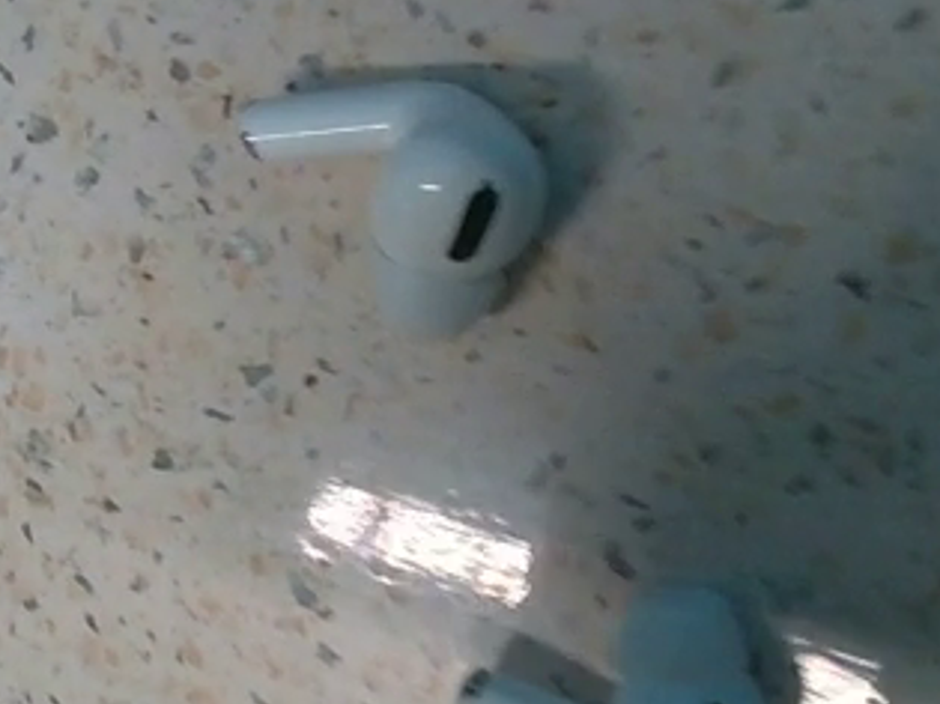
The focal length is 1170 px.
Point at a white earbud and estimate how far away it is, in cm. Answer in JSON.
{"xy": [458, 213], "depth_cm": 10.0}
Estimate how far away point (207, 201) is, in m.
0.126
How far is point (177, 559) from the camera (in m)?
0.139
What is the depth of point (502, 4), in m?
0.109
